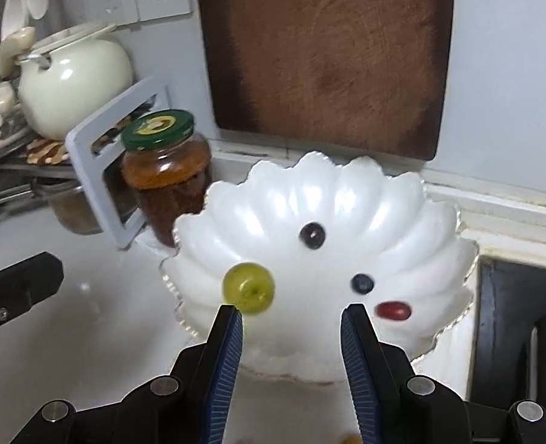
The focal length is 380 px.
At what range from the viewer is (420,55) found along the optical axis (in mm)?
301

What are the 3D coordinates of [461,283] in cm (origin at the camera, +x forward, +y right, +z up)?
(28.7, 15.9, -5.3)

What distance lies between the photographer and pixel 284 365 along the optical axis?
0.298 m

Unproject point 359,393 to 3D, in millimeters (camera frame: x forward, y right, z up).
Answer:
(90, 22, -45)

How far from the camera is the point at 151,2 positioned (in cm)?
40.3

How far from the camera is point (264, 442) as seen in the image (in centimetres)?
25.9

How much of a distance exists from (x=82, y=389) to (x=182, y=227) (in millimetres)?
193

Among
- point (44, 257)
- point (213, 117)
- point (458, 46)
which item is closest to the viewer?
point (44, 257)

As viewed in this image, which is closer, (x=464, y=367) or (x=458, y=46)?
(x=464, y=367)

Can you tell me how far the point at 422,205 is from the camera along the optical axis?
14.85 inches

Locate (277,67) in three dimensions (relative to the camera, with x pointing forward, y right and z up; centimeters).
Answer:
(37.5, 0.4, 16.3)

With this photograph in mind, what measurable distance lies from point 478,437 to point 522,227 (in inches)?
15.98

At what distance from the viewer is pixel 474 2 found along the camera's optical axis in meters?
0.270

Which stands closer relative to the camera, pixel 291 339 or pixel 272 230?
pixel 291 339

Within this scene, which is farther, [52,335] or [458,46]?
[52,335]

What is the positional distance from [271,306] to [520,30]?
363mm

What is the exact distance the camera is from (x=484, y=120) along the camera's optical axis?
341 millimetres

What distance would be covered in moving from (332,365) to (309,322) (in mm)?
51

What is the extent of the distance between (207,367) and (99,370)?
0.985 feet

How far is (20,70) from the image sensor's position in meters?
0.379

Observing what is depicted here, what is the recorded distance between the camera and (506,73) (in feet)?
0.982

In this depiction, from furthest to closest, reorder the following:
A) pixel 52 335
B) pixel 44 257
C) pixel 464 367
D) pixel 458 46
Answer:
pixel 52 335 → pixel 458 46 → pixel 464 367 → pixel 44 257

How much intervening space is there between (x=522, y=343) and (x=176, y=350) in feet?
1.079
